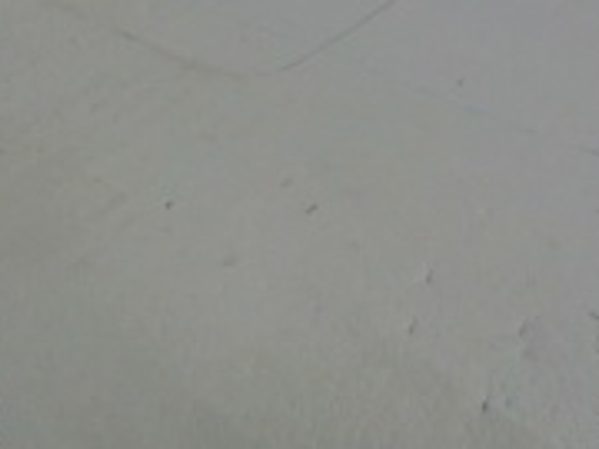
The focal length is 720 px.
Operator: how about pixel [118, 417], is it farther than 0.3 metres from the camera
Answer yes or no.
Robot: no
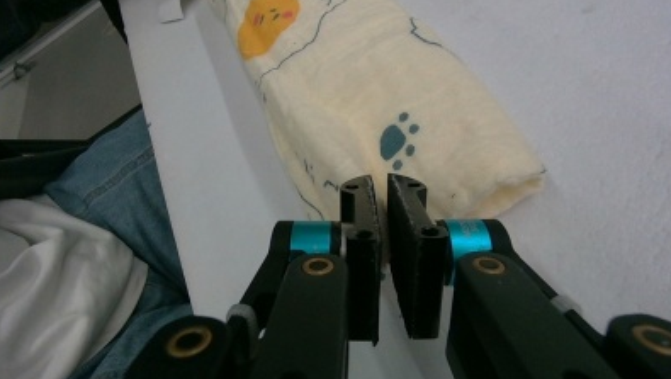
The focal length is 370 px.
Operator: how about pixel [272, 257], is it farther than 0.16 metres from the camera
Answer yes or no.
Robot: no
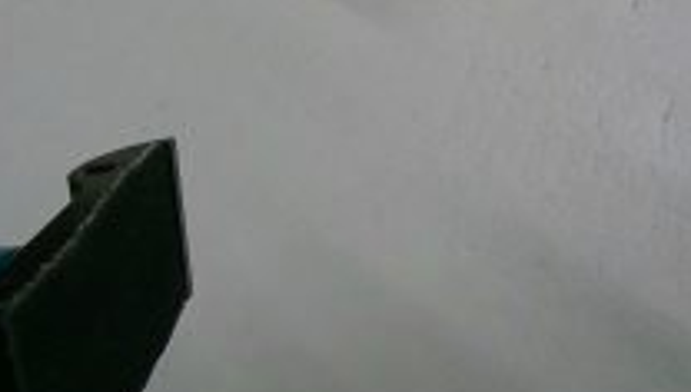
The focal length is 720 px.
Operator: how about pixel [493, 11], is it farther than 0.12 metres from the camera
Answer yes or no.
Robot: yes
